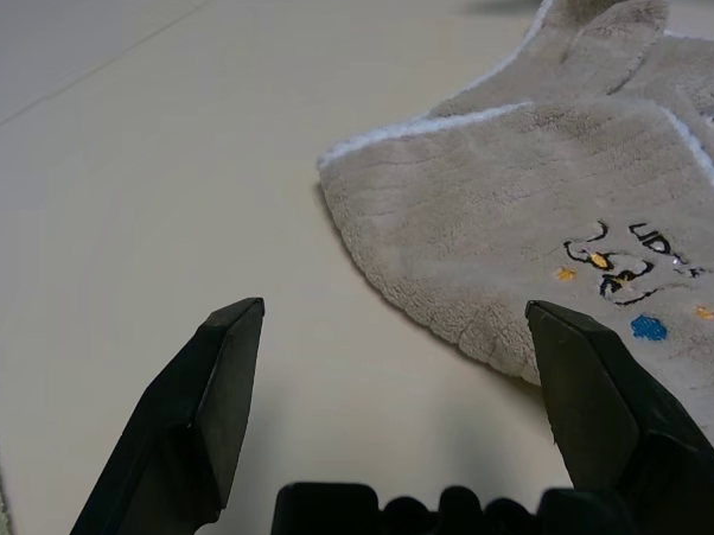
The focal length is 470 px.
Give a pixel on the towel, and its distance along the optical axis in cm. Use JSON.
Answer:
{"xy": [563, 205], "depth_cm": 24.1}

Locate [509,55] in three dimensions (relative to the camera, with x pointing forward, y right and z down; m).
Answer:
(0.349, 0.113, -0.158)

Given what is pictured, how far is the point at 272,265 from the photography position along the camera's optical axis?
238mm

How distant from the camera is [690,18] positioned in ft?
1.175

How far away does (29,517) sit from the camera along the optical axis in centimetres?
16.9

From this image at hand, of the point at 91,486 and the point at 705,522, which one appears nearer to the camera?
the point at 705,522

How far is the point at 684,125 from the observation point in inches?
10.39

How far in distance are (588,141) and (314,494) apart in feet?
0.868

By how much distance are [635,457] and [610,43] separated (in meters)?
0.355

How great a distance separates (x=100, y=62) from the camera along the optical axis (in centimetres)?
42.4

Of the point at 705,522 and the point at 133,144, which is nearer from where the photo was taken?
the point at 705,522

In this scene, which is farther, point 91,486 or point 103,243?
point 103,243

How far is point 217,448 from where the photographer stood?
0.282ft

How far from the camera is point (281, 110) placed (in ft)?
1.090

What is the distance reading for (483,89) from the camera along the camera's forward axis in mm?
317

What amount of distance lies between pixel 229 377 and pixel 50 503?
135mm

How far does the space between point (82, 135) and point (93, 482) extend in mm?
267

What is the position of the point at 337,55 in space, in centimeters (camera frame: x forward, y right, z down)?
(37.9, -1.6, -17.3)
